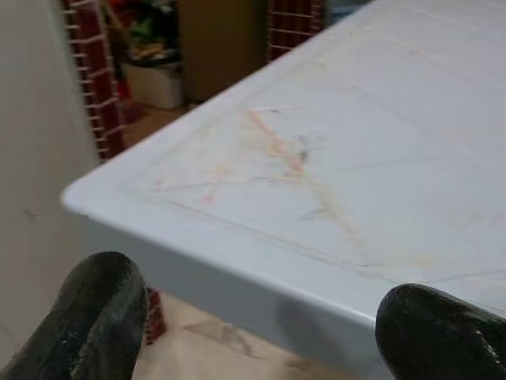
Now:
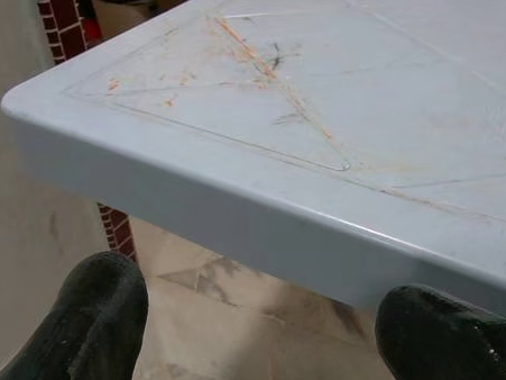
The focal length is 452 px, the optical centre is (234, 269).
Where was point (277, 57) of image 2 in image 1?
[304, 151]
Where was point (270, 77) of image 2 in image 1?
[298, 171]
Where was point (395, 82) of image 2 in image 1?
[410, 176]
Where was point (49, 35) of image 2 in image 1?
[89, 110]
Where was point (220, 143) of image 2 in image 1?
[256, 238]
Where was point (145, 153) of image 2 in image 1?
[190, 248]
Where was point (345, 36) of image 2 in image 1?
[363, 128]
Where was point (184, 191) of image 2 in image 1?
[225, 283]
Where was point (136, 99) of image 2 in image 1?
[180, 194]
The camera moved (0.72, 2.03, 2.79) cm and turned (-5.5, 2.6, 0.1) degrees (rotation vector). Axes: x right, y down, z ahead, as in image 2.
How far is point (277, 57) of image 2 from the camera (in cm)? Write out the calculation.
Match in image 1: (304, 151)
Lens distortion: small
Without the rotation = (304, 151) rotated by (5.5, -2.6, -0.1) degrees = (285, 104)
Shift in y = 104 − 57 = 47 px
Pixels from centre = 104 − 269 = -165 px
Depth = (focal length × move down − pixels from centre × move ahead) / shift = (452 × 2.03 − (-165) × 2.79) / 47 = (917.56 − (-460.35)) / 47 = 1377.91 / 47 = 29.3 cm
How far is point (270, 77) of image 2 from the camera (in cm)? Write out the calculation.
Match in image 1: (298, 171)
Lens distortion: small
Without the rotation = (298, 171) rotated by (5.5, -2.6, -0.1) degrees = (278, 125)
Shift in y = 125 − 77 = 48 px
Pixels from centre = 125 − 269 = -144 px
Depth = (focal length × move down − pixels from centre × move ahead) / shift = (452 × 2.03 − (-144) × 2.79) / 48 = (917.56 − (-401.76)) / 48 = 1319.32 / 48 = 27.5 cm
